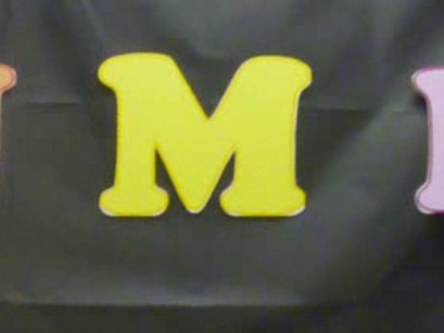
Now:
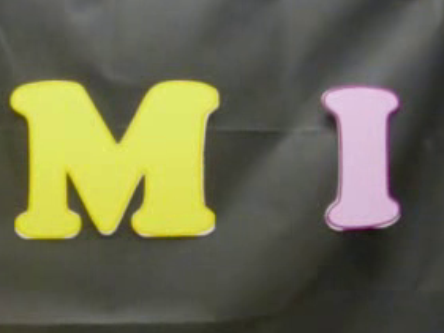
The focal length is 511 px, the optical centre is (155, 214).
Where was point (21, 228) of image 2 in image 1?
[105, 204]
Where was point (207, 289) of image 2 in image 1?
[297, 271]
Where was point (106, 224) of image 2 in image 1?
[194, 202]
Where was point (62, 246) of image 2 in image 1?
[148, 225]
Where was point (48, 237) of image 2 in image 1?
[133, 215]
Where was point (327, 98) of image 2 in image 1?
[418, 79]
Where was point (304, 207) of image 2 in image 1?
[394, 189]
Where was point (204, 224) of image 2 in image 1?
[295, 204]
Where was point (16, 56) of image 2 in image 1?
[105, 28]
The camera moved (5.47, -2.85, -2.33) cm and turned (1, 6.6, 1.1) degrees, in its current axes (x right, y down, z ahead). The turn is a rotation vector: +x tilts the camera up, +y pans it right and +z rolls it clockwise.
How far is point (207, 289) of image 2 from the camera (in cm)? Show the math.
Match in image 1: (297, 271)
Lens distortion: too large to triangulate
Depth by eye ≈ 90.7 cm
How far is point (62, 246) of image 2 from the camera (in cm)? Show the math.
Match in image 1: (148, 225)
Lens distortion: too large to triangulate
Depth by eye ≈ 88.8 cm
